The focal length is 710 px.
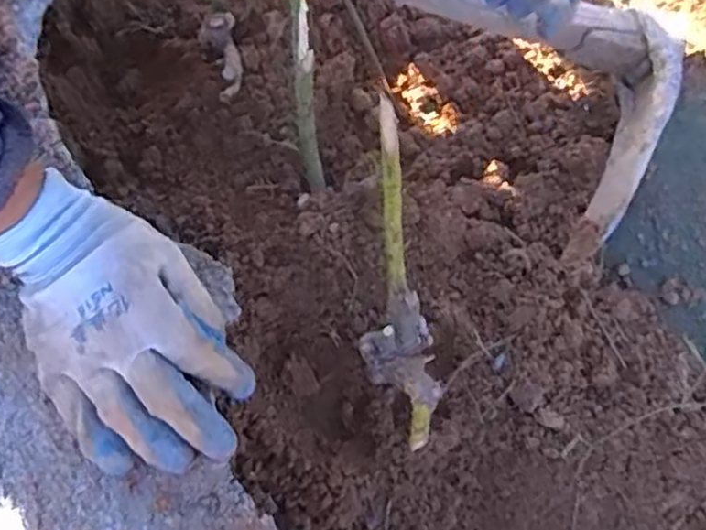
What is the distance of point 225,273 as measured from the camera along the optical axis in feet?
1.446

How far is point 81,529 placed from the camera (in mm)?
381

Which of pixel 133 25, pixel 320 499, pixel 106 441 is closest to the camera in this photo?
pixel 106 441

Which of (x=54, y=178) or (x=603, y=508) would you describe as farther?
(x=603, y=508)

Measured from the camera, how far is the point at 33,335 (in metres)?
0.391

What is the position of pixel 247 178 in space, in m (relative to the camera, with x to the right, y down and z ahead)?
(-0.079, -0.065, 0.542)

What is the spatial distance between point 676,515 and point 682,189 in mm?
238

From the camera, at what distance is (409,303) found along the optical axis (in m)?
0.444

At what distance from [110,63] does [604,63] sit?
0.396 metres

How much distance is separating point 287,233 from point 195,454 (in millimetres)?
180

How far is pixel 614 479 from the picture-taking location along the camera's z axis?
49.1cm

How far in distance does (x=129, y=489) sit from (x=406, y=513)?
0.199 m

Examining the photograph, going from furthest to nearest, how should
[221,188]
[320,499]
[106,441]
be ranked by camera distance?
[221,188] > [320,499] > [106,441]

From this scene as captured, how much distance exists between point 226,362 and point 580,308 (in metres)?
0.259

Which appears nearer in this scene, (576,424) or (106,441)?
(106,441)

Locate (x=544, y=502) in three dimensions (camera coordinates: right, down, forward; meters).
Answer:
(0.135, 0.167, 0.499)

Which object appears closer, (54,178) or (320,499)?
(54,178)

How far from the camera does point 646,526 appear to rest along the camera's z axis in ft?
1.591

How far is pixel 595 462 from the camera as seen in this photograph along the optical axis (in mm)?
491

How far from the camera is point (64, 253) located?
38.0cm

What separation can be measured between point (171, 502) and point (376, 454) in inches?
6.21

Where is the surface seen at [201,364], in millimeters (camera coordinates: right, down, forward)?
(-81, 54, 388)

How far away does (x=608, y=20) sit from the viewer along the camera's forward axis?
1.661 ft
